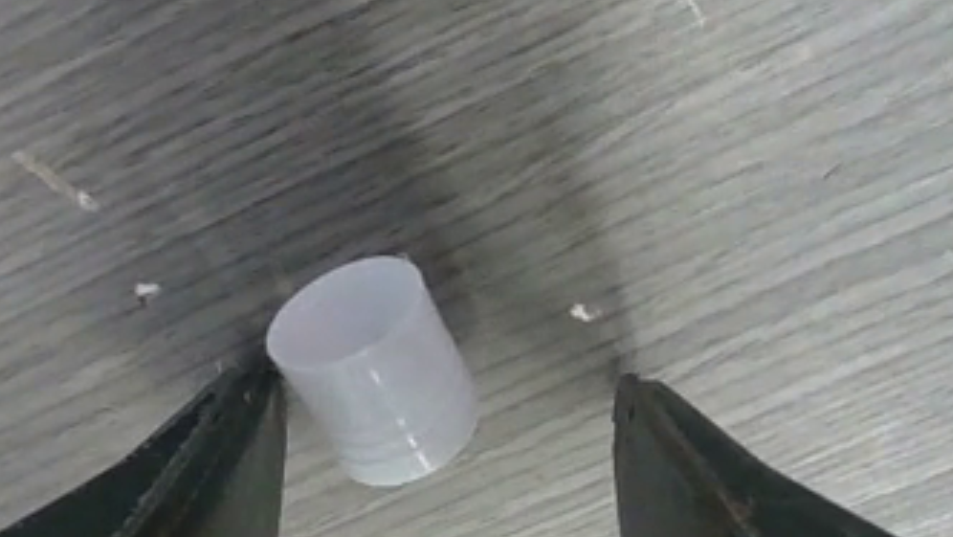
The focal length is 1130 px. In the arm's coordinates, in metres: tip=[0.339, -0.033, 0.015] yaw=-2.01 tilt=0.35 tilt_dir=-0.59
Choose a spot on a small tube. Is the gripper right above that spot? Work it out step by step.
Small tube: pixel (365, 351)
Spot straight below the gripper: (447, 396)
Gap right in the picture ≈ -0.010 m
Gap up in the picture ≈ 0.016 m
Picture right, in the arm's axes = (cos(yaw), sin(yaw)) = (cos(-2.01), sin(-2.01)) = (-0.425, -0.905)
Picture up, in the arm's axes = (-sin(yaw), cos(yaw)) = (0.905, -0.425)
Move = gap right × picture right + gap up × picture up = -0.010 × (-0.425, -0.905) + 0.016 × (0.905, -0.425) = (0.019, 0.002) m
New position = tip + move = (0.339, -0.033) + (0.019, 0.002) = (0.358, -0.031) m
Distance to move = √(0.019² + 0.002²) = 0.019 m
Lined up (within 0.02 m)? 0.019 < 0.02, so yes
